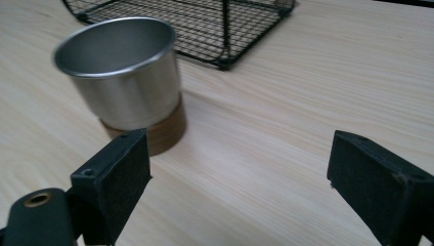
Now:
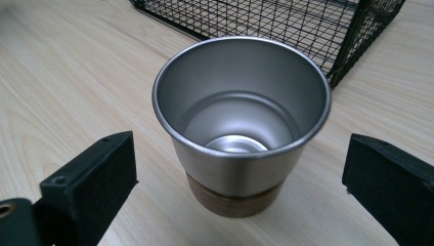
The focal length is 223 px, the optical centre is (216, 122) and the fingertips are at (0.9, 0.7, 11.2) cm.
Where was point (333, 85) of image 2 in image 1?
[231, 60]
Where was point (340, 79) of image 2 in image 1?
[239, 56]
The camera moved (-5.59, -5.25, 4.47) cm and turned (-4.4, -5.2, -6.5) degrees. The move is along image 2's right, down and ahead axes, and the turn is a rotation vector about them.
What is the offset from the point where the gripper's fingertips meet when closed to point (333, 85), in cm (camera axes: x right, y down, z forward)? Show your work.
Same point in image 1: (231, 60)
Lens distortion: small
Corrected for the turn = (231, 60) rotated by (4.4, 5.2, 6.5) degrees = (260, 44)
Disparity in x = 260 − 333 = -73 px
Pixels from centre = 260 − 216 = 44 px
Depth = (focal length × move right − pixels from centre × move ahead) / disparity = (223 × (-5.59) − 44 × 4.47) / (-73) = (-1246.57 − 196.68) / (-73) = -1443.25 / (-73) = 19.8 cm
Right of the camera = (x − centre x) × depth / focal length = (333 − 216) × 19.8 / 223 = 10.4 cm
Down from the camera = (y − centre y) × depth / focal length = (85 − 122) × 19.8 / 223 = -3.3 cm
From the fingertips = (right, down, depth) − fingertips = (10.4, -3.3, 19.8) − (0.9, 0.7, 11.2) = (9.5, -4.0, 8.6) cm
Between the fingers? no
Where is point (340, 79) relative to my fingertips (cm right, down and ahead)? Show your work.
Same point in image 1: (239, 56)
Lens distortion: small
Corrected for the turn = (239, 56) rotated by (4.4, 5.2, 6.5) degrees = (269, 40)
Disparity in x = 269 − 340 = -71 px
Pixels from centre = 269 − 216 = 53 px
Depth = (focal length × move right − pixels from centre × move ahead) / disparity = (223 × (-5.59) − 53 × 4.47) / (-71) = (-1246.57 − 236.91) / (-71) = -1483.48 / (-71) = 20.9 cm
Right of the camera = (x − centre x) × depth / focal length = (340 − 216) × 20.9 / 223 = 11.6 cm
Down from the camera = (y − centre y) × depth / focal length = (79 − 122) × 20.9 / 223 = -4.0 cm
From the fingertips = (right, down, depth) − fingertips = (11.6, -4.0, 20.9) − (0.9, 0.7, 11.2) = (10.7, -4.7, 9.7) cm
Between the fingers? no
